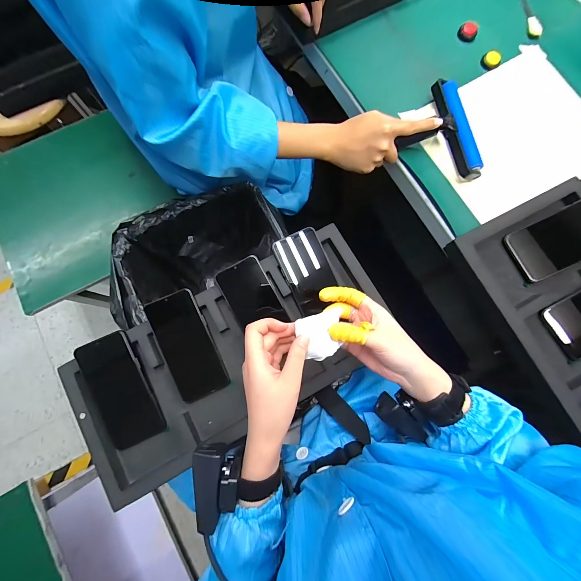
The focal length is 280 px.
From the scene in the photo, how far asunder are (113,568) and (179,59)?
129.2 cm

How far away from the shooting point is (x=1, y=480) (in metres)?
0.937

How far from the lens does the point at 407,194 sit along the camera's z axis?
0.461 metres

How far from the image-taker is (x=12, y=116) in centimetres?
73.5

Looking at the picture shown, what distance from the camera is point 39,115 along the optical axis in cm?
75.0

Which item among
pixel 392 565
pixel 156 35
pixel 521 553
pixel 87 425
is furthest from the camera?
pixel 87 425

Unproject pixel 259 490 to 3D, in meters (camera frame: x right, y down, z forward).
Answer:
(-0.031, 0.204, 0.280)

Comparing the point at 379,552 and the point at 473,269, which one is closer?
the point at 379,552

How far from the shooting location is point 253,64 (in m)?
0.496

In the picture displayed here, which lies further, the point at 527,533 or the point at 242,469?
the point at 242,469

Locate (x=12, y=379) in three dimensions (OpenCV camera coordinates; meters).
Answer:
(-1.045, 0.333, 1.033)

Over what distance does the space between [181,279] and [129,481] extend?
426mm

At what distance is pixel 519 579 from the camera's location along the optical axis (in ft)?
0.520

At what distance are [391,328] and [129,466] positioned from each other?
424mm

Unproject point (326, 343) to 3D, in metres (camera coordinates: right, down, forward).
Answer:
(0.042, 0.061, 0.317)

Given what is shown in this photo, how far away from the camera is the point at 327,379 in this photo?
1.402 ft

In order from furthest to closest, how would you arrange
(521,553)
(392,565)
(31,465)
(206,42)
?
(31,465) > (206,42) > (392,565) > (521,553)

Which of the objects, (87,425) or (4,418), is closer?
(87,425)

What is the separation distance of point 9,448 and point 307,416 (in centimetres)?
125.6

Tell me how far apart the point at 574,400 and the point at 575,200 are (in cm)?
28.0

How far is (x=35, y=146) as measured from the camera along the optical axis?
2.112 feet

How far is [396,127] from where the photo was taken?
0.390 metres

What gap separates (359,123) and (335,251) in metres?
0.190
